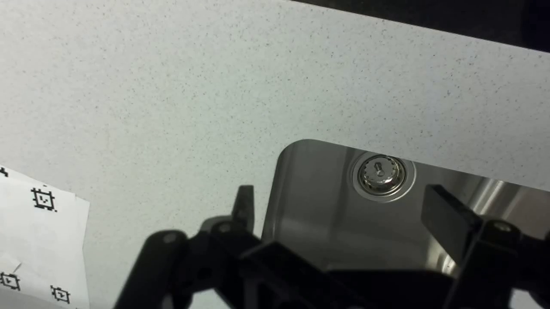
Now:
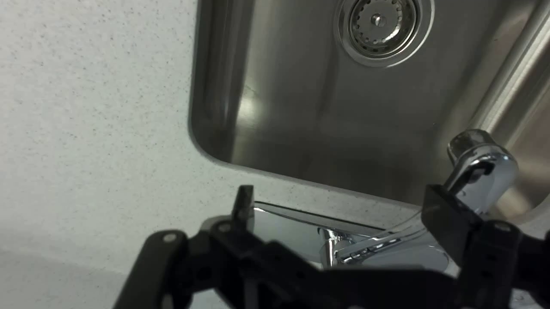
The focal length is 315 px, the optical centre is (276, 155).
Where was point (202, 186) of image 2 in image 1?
hidden
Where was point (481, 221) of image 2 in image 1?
on the gripper
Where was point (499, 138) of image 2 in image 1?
hidden
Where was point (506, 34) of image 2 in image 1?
[466, 188]
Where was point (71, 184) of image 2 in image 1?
hidden
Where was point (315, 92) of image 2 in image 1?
[335, 215]
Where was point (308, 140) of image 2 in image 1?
[330, 245]
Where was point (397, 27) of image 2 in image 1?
[391, 177]
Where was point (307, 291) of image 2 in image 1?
on the gripper
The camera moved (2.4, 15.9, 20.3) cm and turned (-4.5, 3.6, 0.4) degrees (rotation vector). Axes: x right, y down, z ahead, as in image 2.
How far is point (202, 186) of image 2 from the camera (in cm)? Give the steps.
Match in image 1: hidden, so can't triangulate
Depth ~ 34.8 cm
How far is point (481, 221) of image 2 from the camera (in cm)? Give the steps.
Match in image 1: it moves with the camera, so can't triangulate
Depth ~ 12.4 cm
